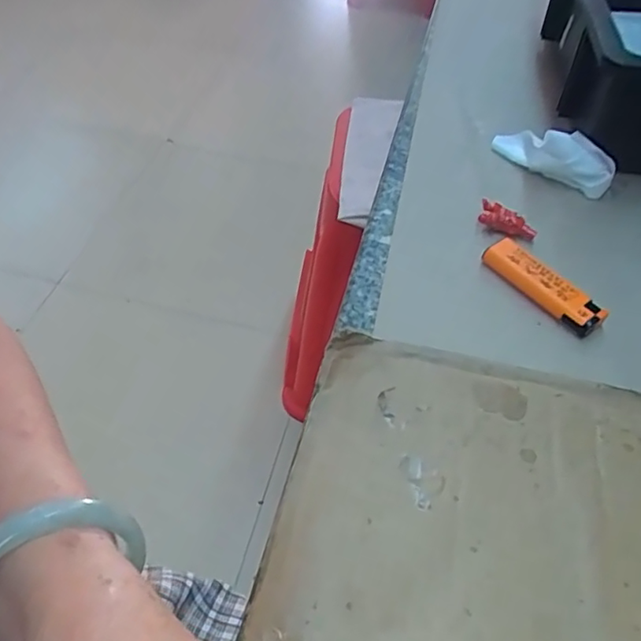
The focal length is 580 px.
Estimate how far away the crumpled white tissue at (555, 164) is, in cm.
44.6
